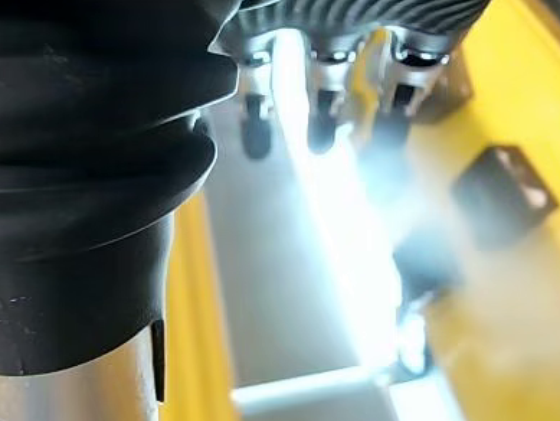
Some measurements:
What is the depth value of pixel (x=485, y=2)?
0.091 m
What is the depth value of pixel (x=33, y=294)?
0.060 m
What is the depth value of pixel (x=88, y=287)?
0.064 m
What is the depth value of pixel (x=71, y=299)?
0.063 m
